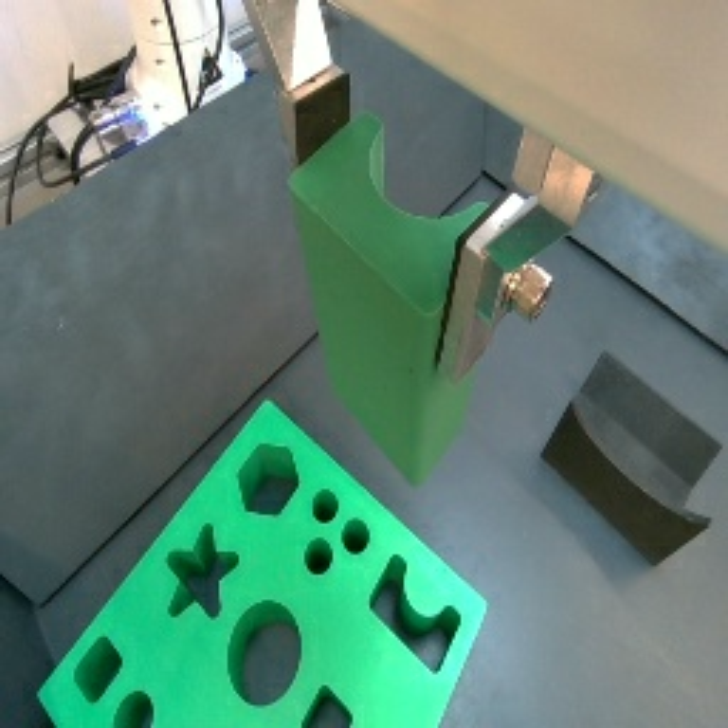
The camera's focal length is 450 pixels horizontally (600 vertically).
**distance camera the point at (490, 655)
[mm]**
361mm or so.

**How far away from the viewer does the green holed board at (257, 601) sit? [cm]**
It's roughly 33.1cm from the lens.

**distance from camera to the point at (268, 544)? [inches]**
It's about 13.8in away.

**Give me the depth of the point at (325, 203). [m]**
It's 0.136m away.

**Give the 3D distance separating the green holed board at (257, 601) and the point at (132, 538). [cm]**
Somewhere around 14.9cm.

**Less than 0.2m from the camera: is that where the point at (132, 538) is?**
no

